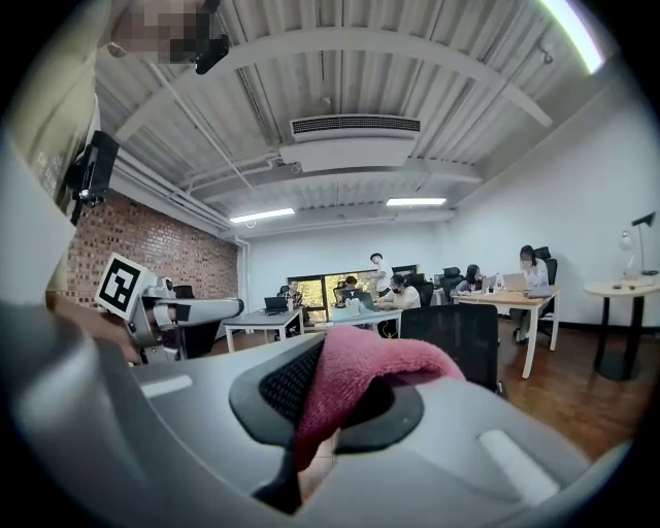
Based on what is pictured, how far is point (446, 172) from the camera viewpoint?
1995 mm

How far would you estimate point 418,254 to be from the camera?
341.8 cm

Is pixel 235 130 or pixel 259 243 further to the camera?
pixel 259 243

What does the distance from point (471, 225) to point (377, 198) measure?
2076mm

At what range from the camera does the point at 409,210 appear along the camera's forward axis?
3130 millimetres

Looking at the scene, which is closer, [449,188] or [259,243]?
[449,188]

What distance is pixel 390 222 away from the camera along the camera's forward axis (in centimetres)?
328.3

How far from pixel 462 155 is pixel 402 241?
2155 millimetres

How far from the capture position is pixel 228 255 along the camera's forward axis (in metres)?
3.13

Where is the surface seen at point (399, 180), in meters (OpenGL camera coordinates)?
(1.187, 1.380, -2.437)

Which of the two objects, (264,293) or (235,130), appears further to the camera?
(264,293)

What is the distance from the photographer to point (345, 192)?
2.71 metres

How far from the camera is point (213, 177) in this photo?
168.2 cm

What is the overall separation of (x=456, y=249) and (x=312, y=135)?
3665 millimetres

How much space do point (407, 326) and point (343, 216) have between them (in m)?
2.71

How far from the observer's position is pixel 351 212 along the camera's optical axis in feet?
10.28

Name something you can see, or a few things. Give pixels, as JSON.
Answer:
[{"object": "cloth", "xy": [361, 372]}]

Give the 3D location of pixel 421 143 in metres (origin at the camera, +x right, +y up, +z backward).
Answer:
(1.265, 1.641, -1.723)
